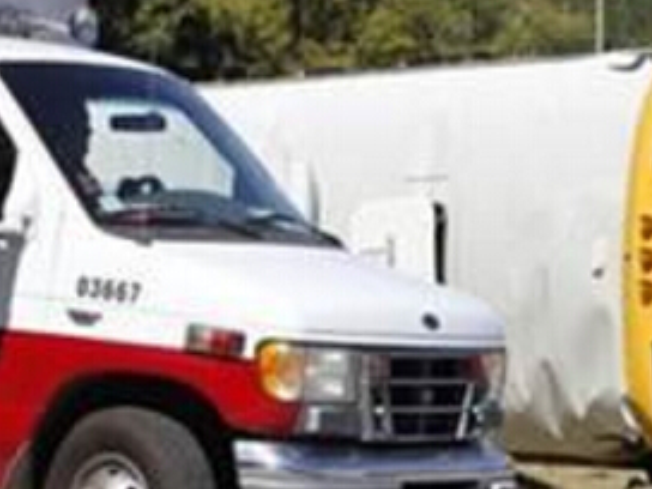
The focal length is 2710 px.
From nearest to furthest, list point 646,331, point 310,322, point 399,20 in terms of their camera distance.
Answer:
point 310,322, point 646,331, point 399,20

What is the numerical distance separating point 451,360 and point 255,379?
99 centimetres

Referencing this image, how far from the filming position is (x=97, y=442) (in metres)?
11.1

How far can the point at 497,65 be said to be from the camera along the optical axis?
19635 millimetres

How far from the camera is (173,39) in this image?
6198 cm

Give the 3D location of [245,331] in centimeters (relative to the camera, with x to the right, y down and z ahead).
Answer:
(-32, 35, 1072)

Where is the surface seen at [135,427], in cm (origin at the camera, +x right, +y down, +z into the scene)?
(-77, 74, 1096)

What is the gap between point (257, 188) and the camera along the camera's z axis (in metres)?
12.1

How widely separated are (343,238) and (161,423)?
29.1 feet

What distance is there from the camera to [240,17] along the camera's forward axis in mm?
57311

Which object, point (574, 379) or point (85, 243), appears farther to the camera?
point (574, 379)

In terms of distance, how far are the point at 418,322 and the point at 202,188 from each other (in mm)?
1231

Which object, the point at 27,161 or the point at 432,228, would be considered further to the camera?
the point at 432,228

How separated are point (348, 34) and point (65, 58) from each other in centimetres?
4706

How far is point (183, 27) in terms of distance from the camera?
6160 centimetres

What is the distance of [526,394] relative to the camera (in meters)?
19.3

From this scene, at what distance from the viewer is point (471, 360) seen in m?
11.4

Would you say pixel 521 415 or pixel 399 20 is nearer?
pixel 521 415

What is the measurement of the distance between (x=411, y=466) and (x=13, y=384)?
1681 millimetres

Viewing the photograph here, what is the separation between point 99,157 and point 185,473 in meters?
1.52

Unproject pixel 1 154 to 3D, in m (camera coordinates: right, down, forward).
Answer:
(-1.36, -0.37, 11.39)

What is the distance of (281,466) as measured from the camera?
10745mm

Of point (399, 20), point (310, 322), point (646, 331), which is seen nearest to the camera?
point (310, 322)
